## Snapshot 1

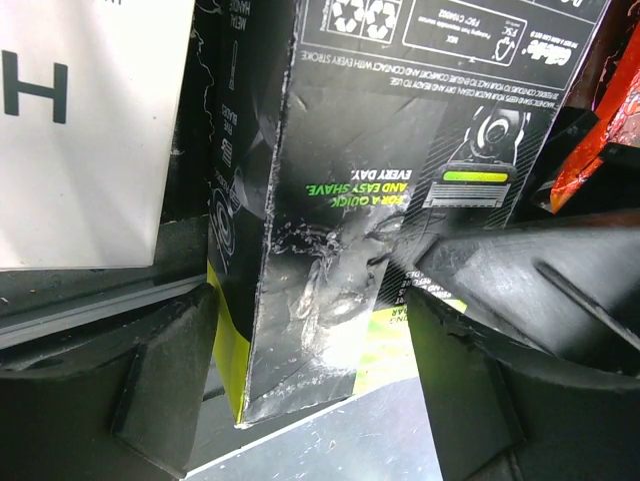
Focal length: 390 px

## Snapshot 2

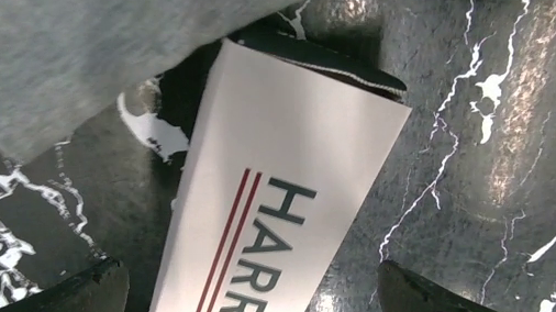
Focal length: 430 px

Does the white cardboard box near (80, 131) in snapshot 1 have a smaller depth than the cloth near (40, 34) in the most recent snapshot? Yes
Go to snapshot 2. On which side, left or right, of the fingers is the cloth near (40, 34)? Left
